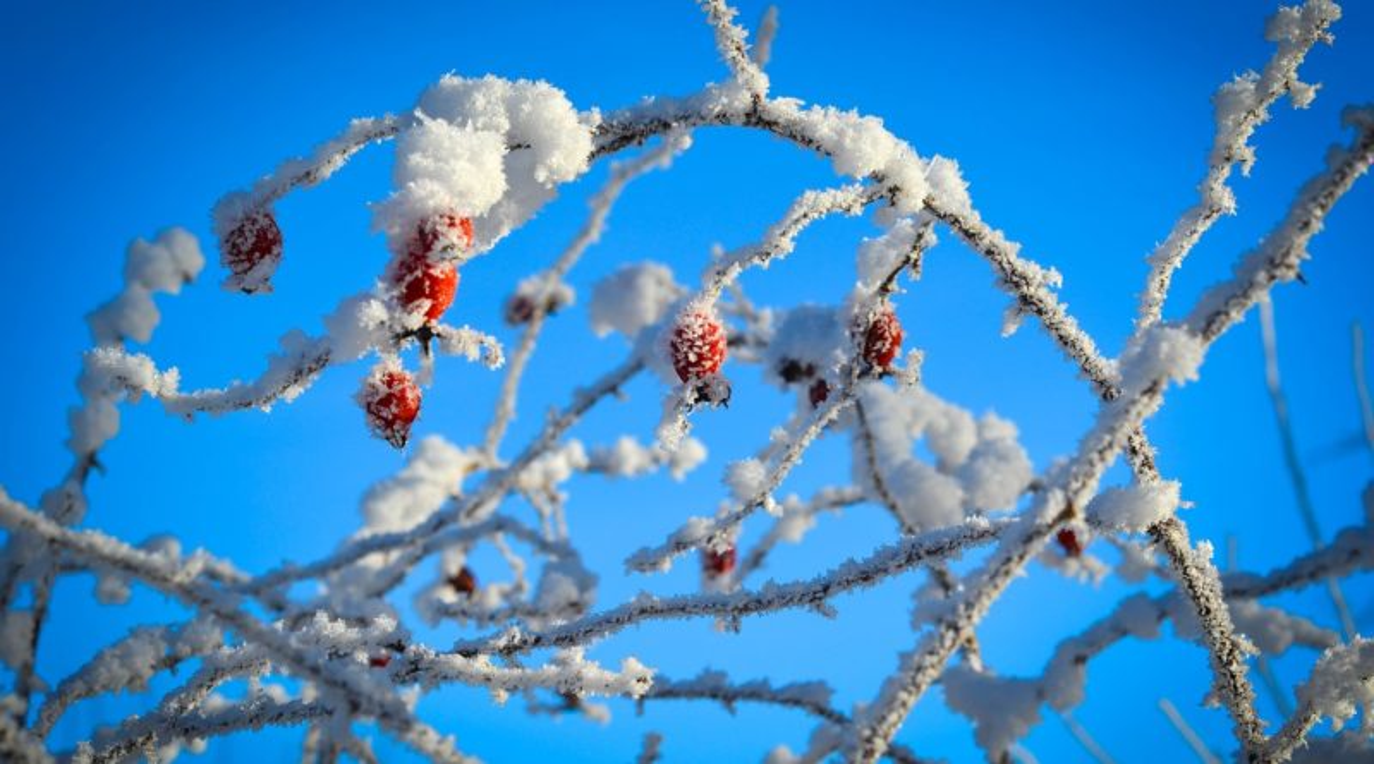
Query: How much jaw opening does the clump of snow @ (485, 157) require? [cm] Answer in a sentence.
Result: A grasp on the clump of snow @ (485, 157) requires a jaw opening of about 5.2cm.
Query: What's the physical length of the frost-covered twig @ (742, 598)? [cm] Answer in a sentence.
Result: Physically, the frost-covered twig @ (742, 598) is about 13.7cm in length.
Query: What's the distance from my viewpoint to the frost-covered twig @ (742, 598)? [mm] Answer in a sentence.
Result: The frost-covered twig @ (742, 598) is at a depth of 224mm.
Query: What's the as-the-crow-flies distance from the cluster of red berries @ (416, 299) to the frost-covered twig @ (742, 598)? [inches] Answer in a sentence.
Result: The direct distance between the cluster of red berries @ (416, 299) and the frost-covered twig @ (742, 598) works out to 4.1in.
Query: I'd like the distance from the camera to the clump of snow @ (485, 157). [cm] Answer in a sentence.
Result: The estimated depth of the clump of snow @ (485, 157) from the camera is 20.7cm.
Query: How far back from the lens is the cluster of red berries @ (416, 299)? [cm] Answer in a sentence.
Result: The cluster of red berries @ (416, 299) lies at roughly 20.5cm from the camera.
